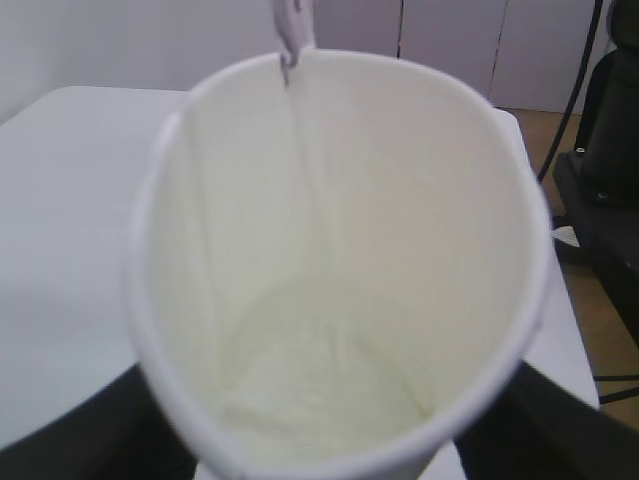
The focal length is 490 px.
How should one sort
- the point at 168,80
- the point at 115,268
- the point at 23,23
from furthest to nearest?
1. the point at 168,80
2. the point at 23,23
3. the point at 115,268

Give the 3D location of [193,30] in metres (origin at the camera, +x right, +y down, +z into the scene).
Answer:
(-0.190, -0.292, 0.746)

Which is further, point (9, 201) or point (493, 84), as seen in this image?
point (493, 84)

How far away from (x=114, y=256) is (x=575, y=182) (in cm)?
38.8

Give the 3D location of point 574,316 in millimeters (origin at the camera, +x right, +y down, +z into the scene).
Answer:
(175, 63, 341)

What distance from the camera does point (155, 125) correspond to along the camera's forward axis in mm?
569

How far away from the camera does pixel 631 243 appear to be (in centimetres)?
37.3

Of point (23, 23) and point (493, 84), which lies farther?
point (493, 84)

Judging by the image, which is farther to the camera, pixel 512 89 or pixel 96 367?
pixel 512 89

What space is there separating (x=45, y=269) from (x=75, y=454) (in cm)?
36.5

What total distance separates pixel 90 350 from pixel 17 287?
0.312 ft

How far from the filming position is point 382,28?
82.59 inches

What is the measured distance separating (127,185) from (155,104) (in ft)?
0.61

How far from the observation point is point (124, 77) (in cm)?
75.7

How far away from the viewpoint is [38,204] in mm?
450

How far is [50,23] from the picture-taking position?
2.082ft

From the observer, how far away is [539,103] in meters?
2.22

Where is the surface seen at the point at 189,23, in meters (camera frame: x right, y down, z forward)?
(-0.195, -0.300, 0.740)

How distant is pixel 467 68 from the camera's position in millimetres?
2169

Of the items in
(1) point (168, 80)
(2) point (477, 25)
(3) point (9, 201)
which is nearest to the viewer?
(3) point (9, 201)

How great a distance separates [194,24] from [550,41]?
1.79m

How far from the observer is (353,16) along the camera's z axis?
2084 mm

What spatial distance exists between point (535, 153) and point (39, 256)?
192.7cm
